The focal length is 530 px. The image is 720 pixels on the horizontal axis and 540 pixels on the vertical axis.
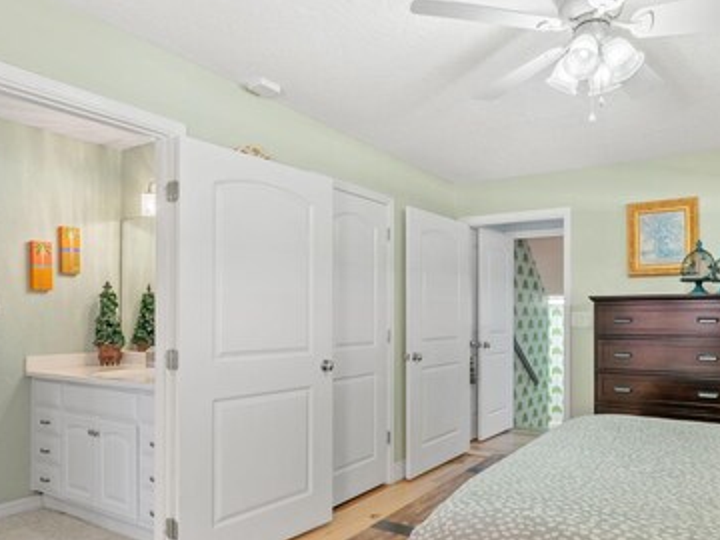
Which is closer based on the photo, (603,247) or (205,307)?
(205,307)

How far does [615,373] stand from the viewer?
3043 mm

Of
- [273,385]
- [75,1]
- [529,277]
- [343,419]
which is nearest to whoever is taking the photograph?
[75,1]

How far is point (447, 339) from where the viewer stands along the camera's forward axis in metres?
4.01

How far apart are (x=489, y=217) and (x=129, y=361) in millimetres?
2866

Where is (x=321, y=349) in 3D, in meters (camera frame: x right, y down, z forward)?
(-0.19, 0.45, 2.95)

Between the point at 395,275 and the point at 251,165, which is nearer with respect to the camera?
the point at 251,165

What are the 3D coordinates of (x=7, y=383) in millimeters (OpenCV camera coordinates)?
(-2046, 706, 3506)

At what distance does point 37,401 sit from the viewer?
354cm

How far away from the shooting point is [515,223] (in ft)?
14.2

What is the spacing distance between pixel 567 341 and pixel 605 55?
2.50m

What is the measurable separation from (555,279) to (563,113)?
3.60 meters

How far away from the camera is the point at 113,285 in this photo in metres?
4.00

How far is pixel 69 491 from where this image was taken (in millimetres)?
3232

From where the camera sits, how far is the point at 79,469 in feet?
10.4

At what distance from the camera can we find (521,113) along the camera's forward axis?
2950 millimetres

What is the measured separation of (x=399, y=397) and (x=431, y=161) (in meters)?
1.73

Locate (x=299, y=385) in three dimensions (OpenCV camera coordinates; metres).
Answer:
(-0.30, 0.62, 2.83)

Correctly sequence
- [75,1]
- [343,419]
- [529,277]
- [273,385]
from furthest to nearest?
[529,277], [343,419], [273,385], [75,1]

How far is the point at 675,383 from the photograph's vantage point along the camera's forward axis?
9.24ft

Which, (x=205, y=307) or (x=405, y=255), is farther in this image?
(x=405, y=255)

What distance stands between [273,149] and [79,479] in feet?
7.04

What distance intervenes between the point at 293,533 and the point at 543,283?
13.7 feet
